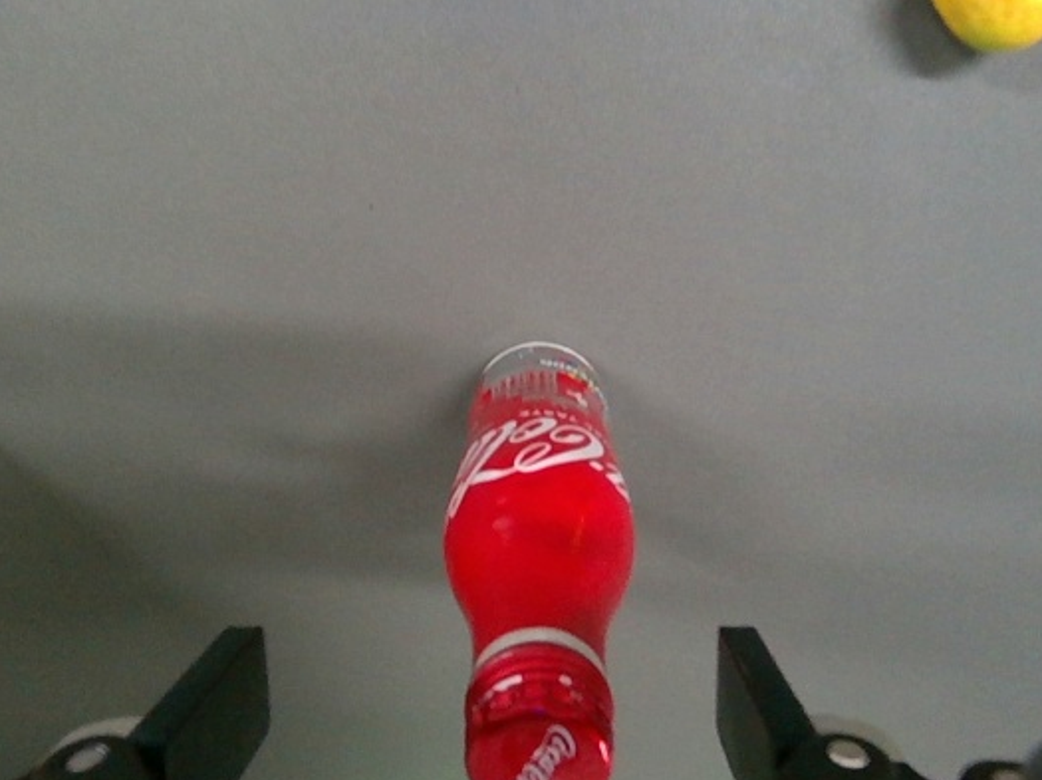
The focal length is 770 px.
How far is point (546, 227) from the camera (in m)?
0.29
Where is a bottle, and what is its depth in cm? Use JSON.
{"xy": [536, 548], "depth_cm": 18.5}
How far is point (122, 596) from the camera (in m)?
0.34
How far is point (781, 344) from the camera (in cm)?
30.3
